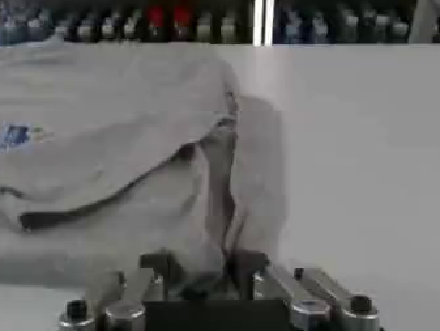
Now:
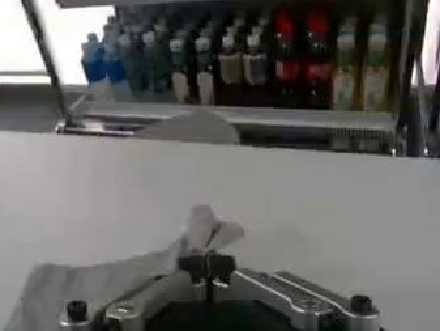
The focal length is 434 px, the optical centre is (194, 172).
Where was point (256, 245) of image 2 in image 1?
[141, 81]
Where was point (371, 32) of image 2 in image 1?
[223, 23]
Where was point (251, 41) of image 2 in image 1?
[127, 28]
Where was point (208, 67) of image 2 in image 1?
hidden
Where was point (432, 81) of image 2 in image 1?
hidden
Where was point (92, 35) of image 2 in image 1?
out of view
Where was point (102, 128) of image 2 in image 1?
out of view
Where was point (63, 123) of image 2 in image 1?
out of view
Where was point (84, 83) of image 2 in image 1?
out of view
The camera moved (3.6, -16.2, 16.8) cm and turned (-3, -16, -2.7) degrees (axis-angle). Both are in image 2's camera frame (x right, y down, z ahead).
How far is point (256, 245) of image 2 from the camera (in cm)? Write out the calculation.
Match in image 1: (141, 81)
Lens distortion: small
Corrected for the turn = (141, 81) rotated by (3, 16, 2.7) degrees = (268, 57)
Shift in y = 57 - 245 = -188 px
Pixels from centre = 57 - 172 = -115 px
Depth = (focal length · move down - pixels from centre · move ahead) / shift = (434 · (-16.2) - (-115) · 16.8) / (-188) = (-7030.8 - (-1932)) / (-188) = -5098.8 / (-188) = 27.1 cm
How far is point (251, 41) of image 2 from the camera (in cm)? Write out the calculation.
Match in image 1: (127, 28)
Lens distortion: small
Corrected for the turn = (127, 28) rotated by (3, 16, 2.7) degrees = (256, 2)
Shift in y = 2 - 41 = -39 px
Pixels from centre = 2 - 172 = -170 px
Depth = (focal length · move down - pixels from centre · move ahead) / shift = (434 · (-16.2) - (-170) · 16.8) / (-39) = (-7030.8 - (-2856)) / (-39) = -4174.8 / (-39) = 107.0 cm
